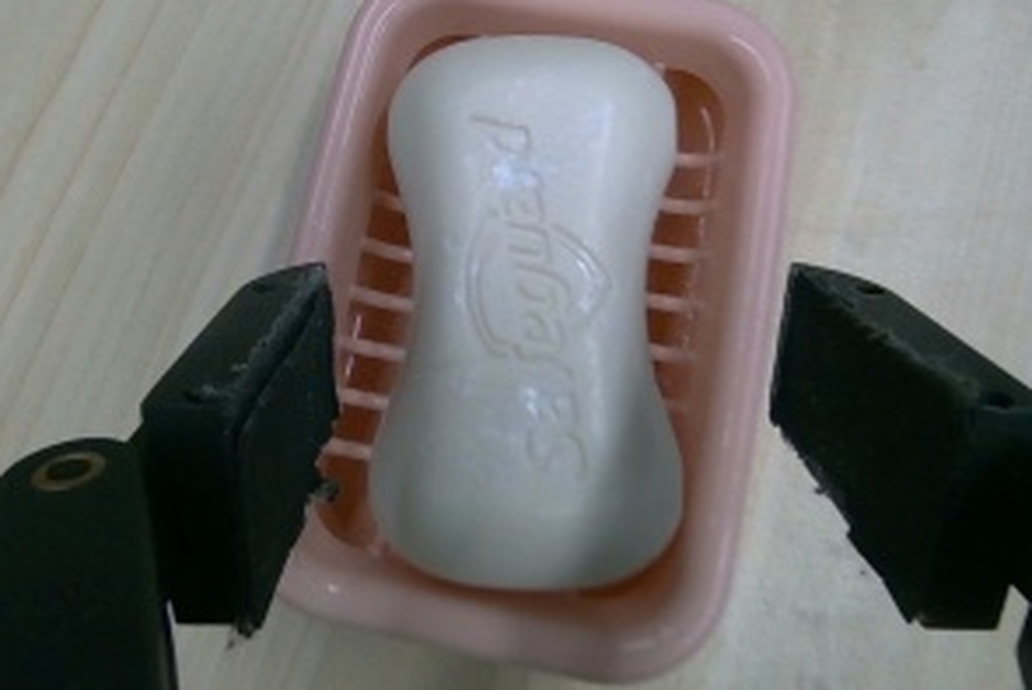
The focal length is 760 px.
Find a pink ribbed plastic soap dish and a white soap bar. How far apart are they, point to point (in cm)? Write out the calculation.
Pink ribbed plastic soap dish: pixel (617, 632), depth ≈ 12.3 cm
White soap bar: pixel (529, 457), depth ≈ 11.5 cm
Offset across the image ≈ 3.4 cm
Depth offset = 12.3 - 11.5 = 0.8 cm
Distance = √(offset across the image² + depth offset²) = √(3.4² + 0.8²) = 3.5 cm
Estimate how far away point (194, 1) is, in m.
0.183
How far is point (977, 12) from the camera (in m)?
0.173
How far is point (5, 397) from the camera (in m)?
0.168
